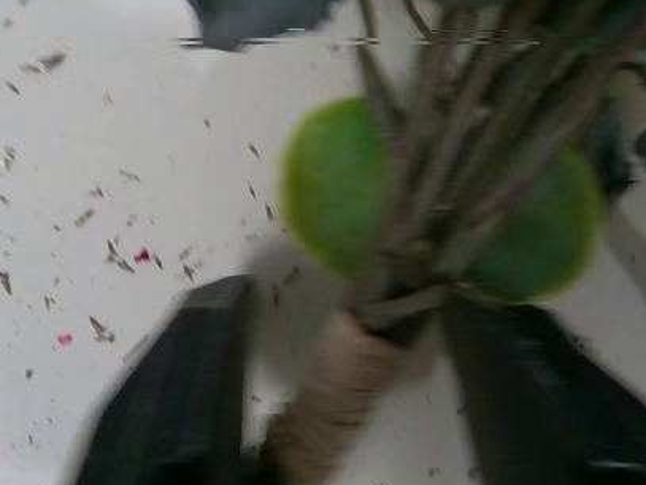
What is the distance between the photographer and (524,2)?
0.09m

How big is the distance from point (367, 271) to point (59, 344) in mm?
65

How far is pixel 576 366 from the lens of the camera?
76 millimetres

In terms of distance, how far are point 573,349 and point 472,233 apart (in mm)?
24

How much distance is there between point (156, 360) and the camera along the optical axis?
7.3cm

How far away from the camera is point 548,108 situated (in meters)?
0.09

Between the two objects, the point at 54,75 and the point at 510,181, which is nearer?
the point at 510,181

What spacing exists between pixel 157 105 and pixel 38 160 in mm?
27

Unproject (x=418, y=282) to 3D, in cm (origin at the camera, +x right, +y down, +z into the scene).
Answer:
(1.5, 0.6, 9.8)

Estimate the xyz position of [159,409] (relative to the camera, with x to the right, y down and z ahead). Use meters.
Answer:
(-0.018, 0.018, 0.067)

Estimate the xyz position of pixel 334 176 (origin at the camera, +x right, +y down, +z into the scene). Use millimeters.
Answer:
(2, -11, 104)

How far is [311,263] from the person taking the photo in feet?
0.41

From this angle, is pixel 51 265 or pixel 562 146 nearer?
pixel 562 146

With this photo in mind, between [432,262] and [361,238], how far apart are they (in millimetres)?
12

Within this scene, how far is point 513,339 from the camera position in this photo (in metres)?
0.08

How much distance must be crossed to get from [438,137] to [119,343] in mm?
73

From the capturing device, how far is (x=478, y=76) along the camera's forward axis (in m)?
0.09

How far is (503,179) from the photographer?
0.09 meters

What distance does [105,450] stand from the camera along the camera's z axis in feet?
0.21

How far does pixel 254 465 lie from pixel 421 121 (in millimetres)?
61

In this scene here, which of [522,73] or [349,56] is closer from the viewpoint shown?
[522,73]
